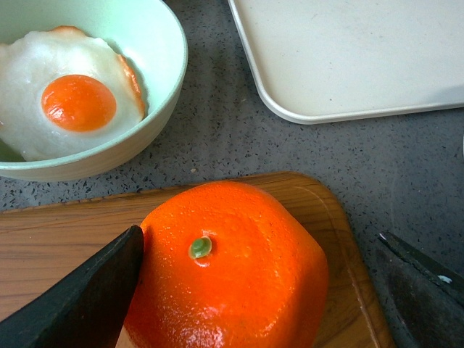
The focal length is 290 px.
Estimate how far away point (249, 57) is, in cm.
21.2
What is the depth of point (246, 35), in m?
0.24
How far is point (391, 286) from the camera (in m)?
0.09
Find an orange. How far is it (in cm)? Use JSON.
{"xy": [255, 293], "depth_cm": 8.4}
